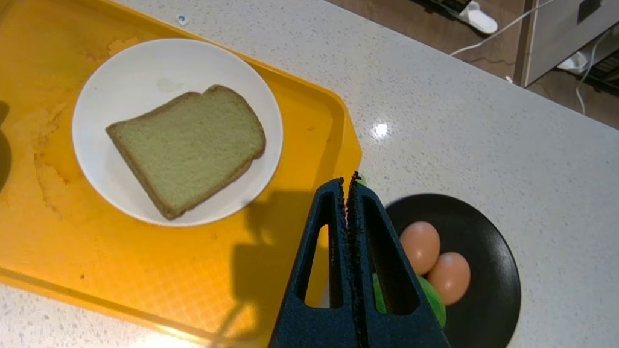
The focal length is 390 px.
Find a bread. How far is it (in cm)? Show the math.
Location: (191, 145)
Edge pixels: (136, 176), (248, 105)
Span in pixels = √((248 − 136)² + (176 − 105)²) = 133 px
Real span ≈ 13.2 cm
Depth = focal length × real span ÷ span in pixels = 390 × 13.2 ÷ 133 = 38.7 cm
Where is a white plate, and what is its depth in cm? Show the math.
Location: (164, 68)
Edge pixels: (72, 132), (282, 132)
Span in pixels = 282 − 72 = 210 px
Real span ≈ 20.1 cm
Depth = focal length × real span ÷ span in pixels = 390 × 20.1 ÷ 210 = 37.3 cm
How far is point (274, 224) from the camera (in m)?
0.407
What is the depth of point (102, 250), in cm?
36.3
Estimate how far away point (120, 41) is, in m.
0.408
